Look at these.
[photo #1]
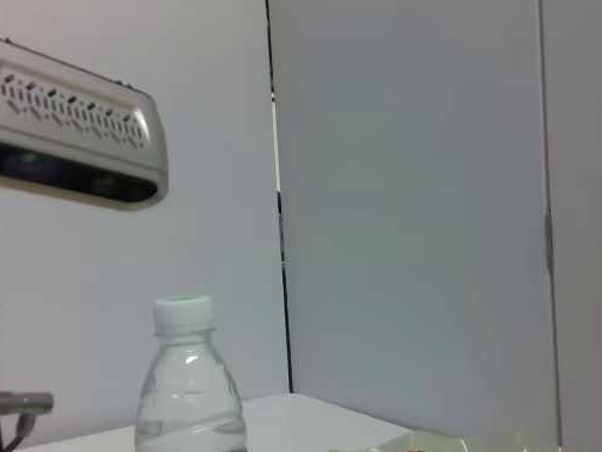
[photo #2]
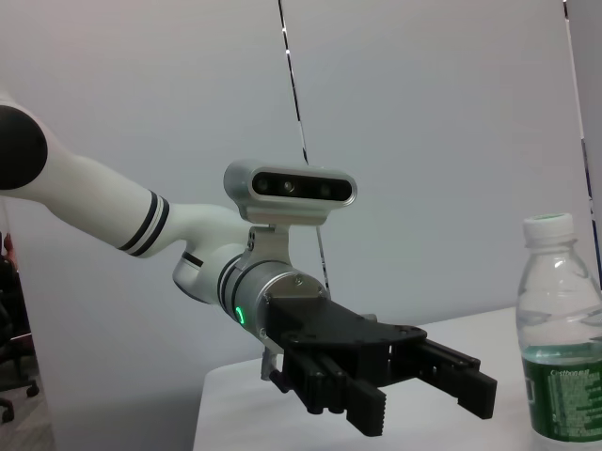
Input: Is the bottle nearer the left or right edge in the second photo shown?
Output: right
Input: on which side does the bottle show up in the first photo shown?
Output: left
